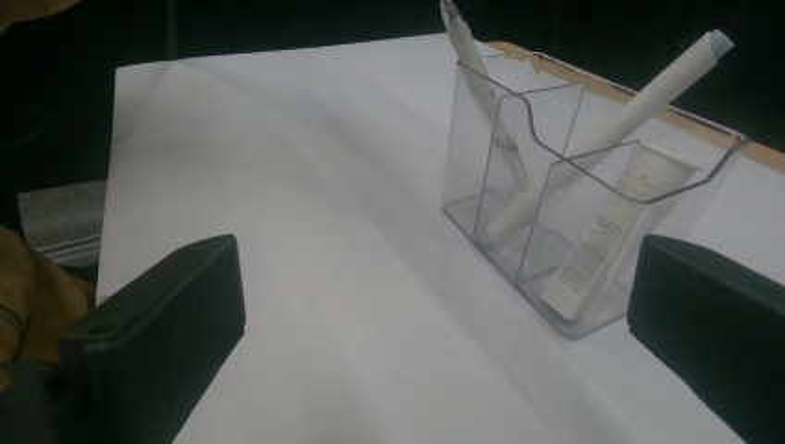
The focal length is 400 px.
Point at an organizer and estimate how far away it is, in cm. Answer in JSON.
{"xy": [526, 110], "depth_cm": 18.1}
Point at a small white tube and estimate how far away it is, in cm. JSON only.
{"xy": [658, 172], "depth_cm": 19.3}
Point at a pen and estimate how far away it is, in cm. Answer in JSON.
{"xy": [460, 32], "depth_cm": 21.1}
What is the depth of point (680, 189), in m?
0.152
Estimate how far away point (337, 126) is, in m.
0.380
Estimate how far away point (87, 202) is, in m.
1.417
